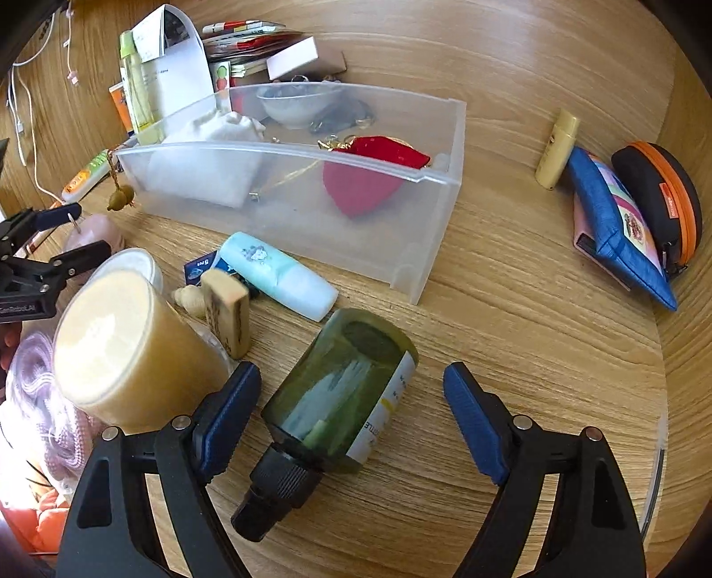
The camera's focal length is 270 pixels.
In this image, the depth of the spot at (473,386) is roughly 88 mm.
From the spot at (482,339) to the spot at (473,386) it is 57 mm.
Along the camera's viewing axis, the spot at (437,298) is 152 mm out.
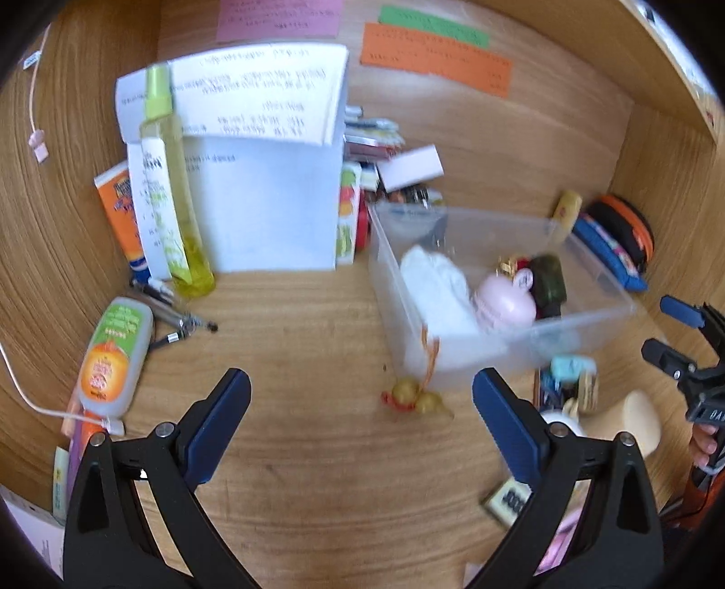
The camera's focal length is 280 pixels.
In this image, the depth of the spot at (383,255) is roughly 210 mm.
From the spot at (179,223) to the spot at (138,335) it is 99 mm.
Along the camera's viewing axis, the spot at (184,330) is 202 mm out.
